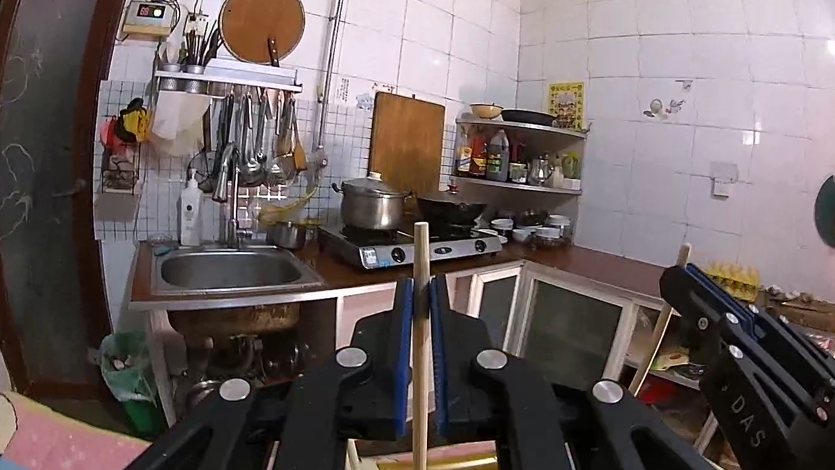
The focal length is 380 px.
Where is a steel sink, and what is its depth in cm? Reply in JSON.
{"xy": [233, 273], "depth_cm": 104.4}
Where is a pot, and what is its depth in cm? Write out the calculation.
Position in the image: (372, 203)
Opposite edges: (340, 213), (409, 193)
Span in the image = √((409 − 340)² + (213 − 193)²) = 72 px
True span ≈ 26.7 cm
Depth = focal length × true span ÷ span in the image = 380 × 26.7 ÷ 72 = 140.9 cm
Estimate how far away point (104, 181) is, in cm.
90.2
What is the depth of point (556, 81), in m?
2.137
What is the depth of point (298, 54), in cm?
144.8
